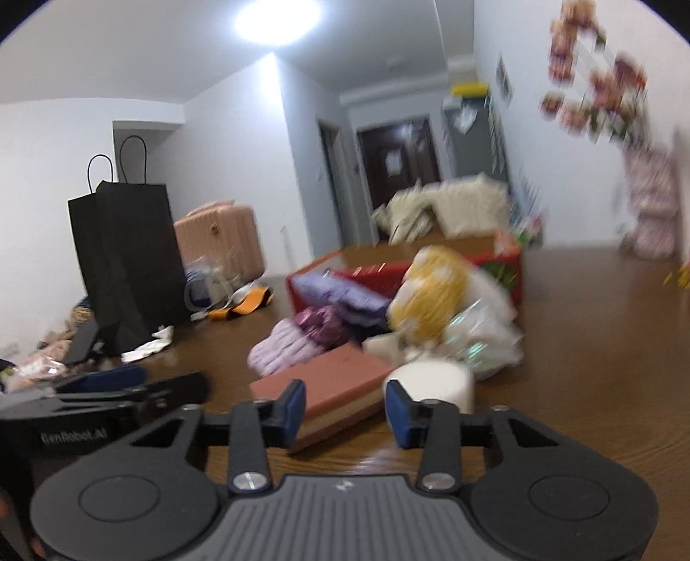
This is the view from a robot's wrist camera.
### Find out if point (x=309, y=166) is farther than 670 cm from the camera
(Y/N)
N

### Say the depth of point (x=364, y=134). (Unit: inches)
I'd estimate 174.6 in.

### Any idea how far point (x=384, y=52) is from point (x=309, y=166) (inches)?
Just about 66.6 in.

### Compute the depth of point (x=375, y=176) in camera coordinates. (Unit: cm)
Looks like 465.3 cm.

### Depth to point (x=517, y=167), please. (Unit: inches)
It's 86.0 in away.

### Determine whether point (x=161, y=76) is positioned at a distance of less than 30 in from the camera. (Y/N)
N

